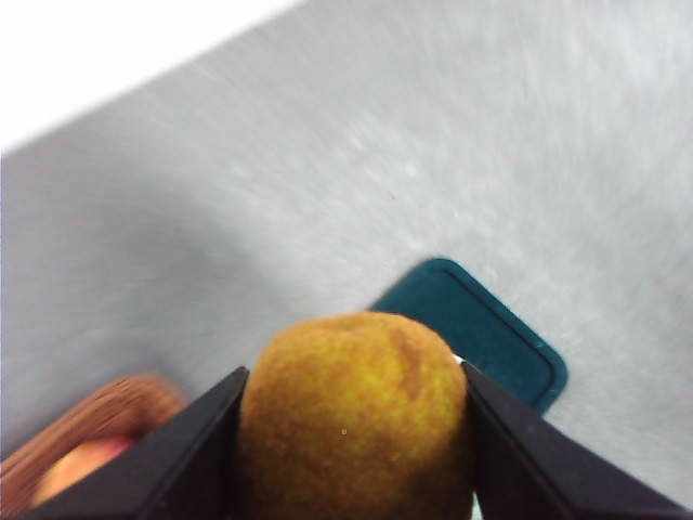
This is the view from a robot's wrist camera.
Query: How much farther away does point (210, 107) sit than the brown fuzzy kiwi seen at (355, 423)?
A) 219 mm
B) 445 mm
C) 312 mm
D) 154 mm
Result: B
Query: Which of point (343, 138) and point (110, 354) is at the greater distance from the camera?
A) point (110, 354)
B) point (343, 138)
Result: B
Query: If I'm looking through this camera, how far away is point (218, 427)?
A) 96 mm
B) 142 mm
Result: A
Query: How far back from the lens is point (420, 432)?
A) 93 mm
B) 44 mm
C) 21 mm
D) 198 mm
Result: A
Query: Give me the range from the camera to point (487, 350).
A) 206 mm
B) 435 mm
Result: B
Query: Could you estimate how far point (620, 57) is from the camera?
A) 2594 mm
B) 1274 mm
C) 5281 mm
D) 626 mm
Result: D
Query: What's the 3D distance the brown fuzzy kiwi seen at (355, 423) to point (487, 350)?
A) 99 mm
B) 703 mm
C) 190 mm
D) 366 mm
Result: D
